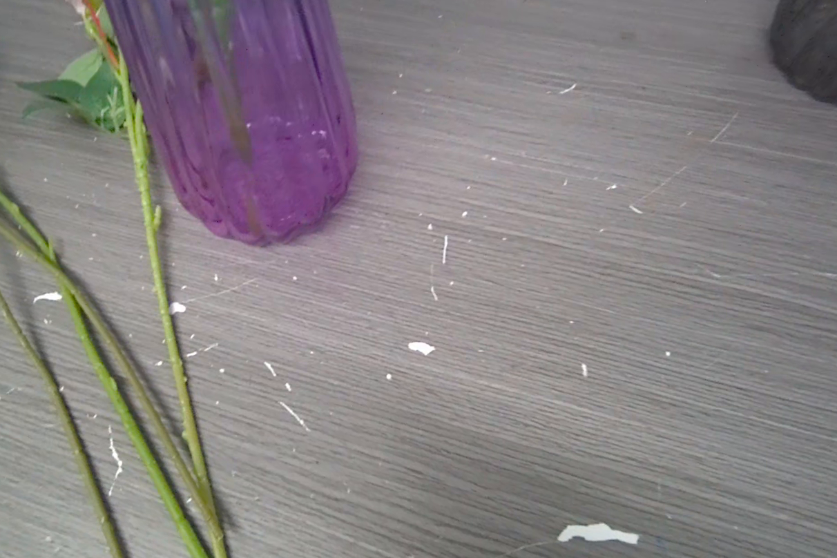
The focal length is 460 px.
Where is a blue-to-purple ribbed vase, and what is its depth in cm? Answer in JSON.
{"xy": [216, 4], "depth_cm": 16.6}
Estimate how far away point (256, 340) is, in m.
0.249
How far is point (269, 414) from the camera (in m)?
0.235
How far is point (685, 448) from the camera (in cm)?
21.7
